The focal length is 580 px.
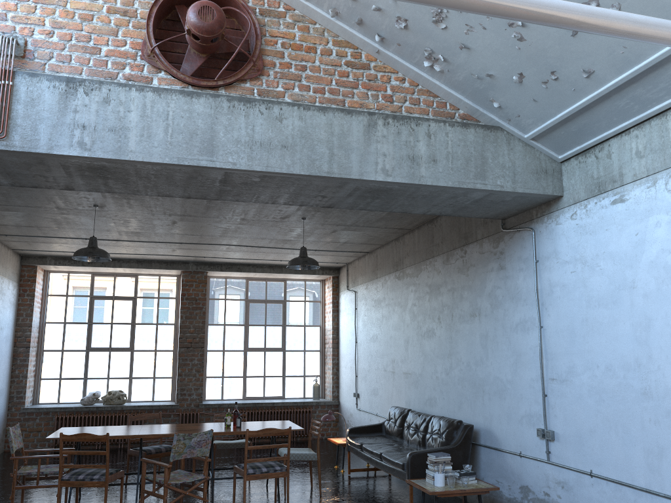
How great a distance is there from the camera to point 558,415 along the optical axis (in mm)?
5769

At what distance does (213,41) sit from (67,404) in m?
9.84

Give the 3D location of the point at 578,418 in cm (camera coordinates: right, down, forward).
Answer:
(229, 157, 549)

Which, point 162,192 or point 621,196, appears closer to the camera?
point 621,196

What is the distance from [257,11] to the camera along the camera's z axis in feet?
17.7

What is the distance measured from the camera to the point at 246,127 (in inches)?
200

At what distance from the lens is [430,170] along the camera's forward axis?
5.49 m

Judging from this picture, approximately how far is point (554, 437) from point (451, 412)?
2.27 metres

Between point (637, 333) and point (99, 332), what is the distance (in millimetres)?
11265

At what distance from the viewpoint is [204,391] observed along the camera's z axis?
13241 millimetres

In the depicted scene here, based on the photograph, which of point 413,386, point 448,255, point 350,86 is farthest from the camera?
point 413,386

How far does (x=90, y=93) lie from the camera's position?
15.6 ft

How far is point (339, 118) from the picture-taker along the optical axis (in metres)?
5.33

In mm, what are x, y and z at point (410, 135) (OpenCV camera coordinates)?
(710, -1100, 5498)

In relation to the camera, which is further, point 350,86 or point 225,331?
point 225,331

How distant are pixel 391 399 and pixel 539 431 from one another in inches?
172

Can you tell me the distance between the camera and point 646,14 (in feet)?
13.0

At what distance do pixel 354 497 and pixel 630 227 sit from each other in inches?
194

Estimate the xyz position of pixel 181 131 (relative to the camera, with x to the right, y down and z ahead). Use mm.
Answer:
(-1301, -1018, 4918)

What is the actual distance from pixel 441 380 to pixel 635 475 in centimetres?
365

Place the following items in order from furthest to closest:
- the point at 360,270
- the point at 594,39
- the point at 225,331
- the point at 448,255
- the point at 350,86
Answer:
the point at 225,331
the point at 360,270
the point at 448,255
the point at 350,86
the point at 594,39

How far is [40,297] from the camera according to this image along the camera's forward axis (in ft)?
41.0
